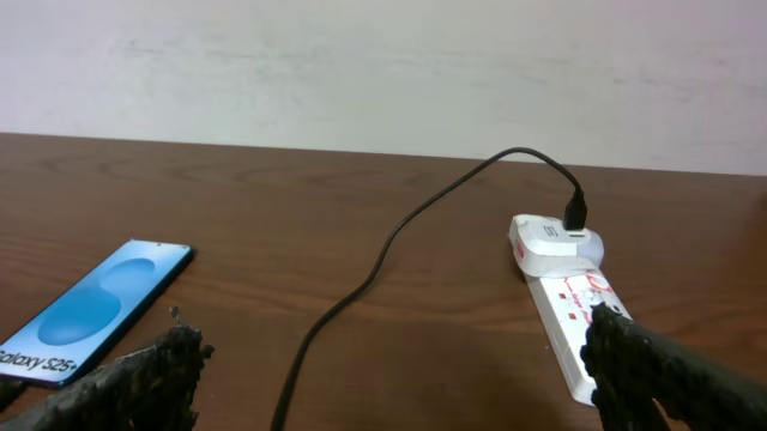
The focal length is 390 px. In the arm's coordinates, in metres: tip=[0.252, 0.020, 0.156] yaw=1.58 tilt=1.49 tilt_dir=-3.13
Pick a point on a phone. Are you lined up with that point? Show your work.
Phone: at (52, 352)
Spot straight below the gripper: below the image
Gap right in the image ≈ -0.229 m
Gap up in the image ≈ 0.122 m
Image right, in the arm's axes = (cos(yaw), sin(yaw)) = (cos(1.58), sin(1.58)) = (-0.009, 1.000)
Image up, in the arm's axes = (-sin(yaw), cos(yaw)) = (-1.000, -0.009)
Move = gap right × image right + gap up × image up = -0.229 × (-0.009, 1.000) + 0.122 × (-1.000, -0.009) = (-0.120, -0.230) m
Goal = tip + move = (0.252, 0.020) + (-0.120, -0.230) = (0.132, -0.210) m
Distance to move = √((-0.120)² + (-0.230)²) = 0.259 m
Lined up (within 0.02 m)? 0.259 ≥ 0.02, so no
